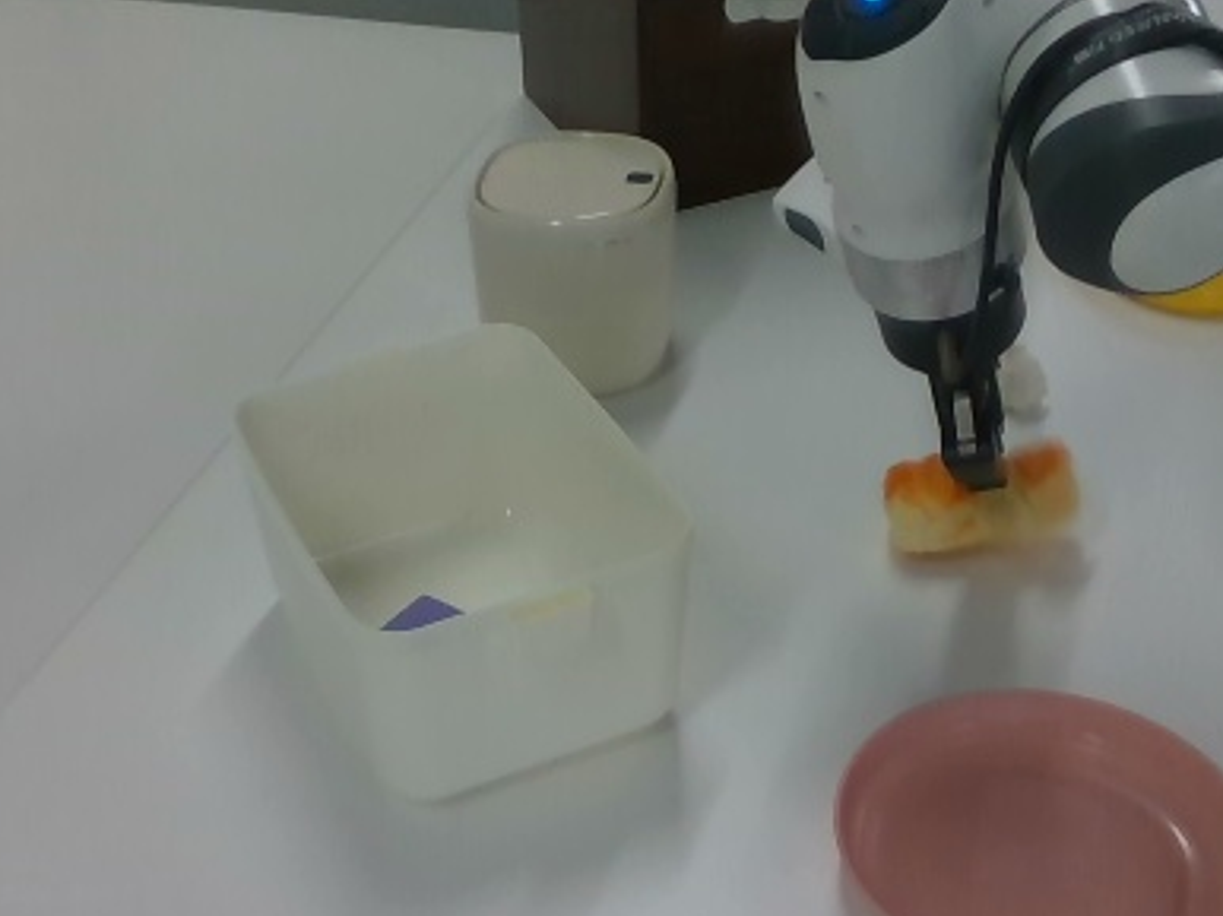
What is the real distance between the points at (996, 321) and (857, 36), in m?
0.204
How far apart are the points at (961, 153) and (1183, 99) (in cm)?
10.7
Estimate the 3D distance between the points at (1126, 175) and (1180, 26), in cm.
8.3
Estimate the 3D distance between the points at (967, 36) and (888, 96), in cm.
4.2
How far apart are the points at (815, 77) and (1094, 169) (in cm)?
12.9
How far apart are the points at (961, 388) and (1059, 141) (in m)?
0.213
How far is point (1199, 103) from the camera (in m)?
0.779
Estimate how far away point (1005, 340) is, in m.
0.982
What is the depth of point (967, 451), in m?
0.999
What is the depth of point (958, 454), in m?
1.001
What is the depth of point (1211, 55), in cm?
81.0
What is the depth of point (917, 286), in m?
0.927
